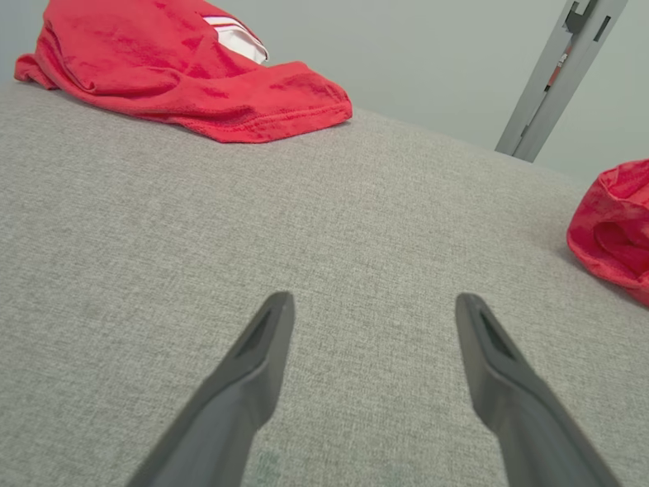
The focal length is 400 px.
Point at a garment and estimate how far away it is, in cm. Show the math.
Pixel: (136, 56)
Edges: (44, 23), (351, 110)
Size in pixels = √((351 − 44)² + (110 − 23)²) = 319 px
Real size ≈ 23.4 cm
Depth = focal length × real size ÷ size in pixels = 400 × 23.4 ÷ 319 = 29.3 cm
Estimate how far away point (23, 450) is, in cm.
12.9
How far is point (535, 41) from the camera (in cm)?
59.8
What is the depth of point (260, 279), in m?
0.198
